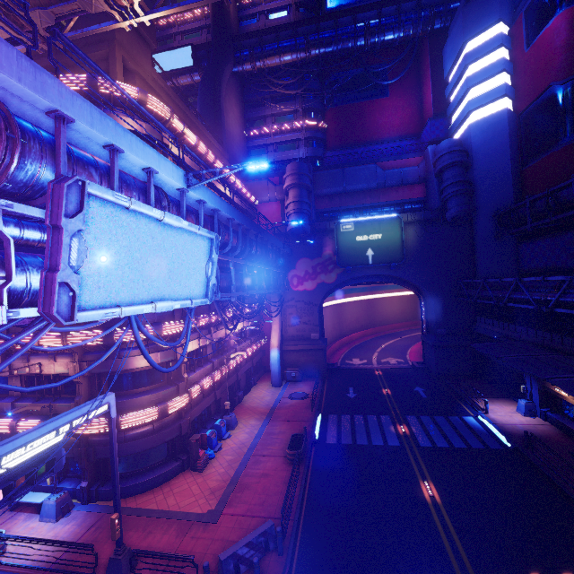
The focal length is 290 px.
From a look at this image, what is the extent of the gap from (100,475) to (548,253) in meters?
36.2

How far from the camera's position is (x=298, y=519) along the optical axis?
45.0 ft

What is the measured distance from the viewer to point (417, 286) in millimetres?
34906

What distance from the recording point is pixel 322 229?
3469 cm

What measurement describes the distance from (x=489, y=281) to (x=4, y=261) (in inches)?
1190

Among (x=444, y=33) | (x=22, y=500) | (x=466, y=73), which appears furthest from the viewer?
(x=444, y=33)

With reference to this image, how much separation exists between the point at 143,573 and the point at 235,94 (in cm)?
5112

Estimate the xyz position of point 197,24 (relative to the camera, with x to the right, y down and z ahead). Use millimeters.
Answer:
(-14925, -43875, 48000)

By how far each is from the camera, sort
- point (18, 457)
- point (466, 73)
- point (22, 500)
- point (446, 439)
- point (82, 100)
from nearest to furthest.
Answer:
1. point (82, 100)
2. point (18, 457)
3. point (22, 500)
4. point (446, 439)
5. point (466, 73)

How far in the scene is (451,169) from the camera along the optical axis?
2962 cm

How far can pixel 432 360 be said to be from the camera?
33.0 m

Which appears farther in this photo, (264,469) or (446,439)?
(446,439)

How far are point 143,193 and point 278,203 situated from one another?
3018 centimetres

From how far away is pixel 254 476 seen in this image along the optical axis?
1698cm

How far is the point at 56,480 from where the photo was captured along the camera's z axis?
1503cm

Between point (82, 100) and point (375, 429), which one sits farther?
point (375, 429)

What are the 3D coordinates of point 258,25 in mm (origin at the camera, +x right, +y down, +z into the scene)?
(-4537, -41989, 46094)

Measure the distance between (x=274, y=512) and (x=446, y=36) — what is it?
178 feet

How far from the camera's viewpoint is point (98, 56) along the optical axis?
687 inches

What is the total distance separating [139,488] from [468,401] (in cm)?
2599

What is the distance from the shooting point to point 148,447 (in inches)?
647

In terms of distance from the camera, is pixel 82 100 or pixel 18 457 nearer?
pixel 82 100

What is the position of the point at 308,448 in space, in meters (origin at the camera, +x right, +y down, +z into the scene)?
(1.49, 11.01, 19.52)
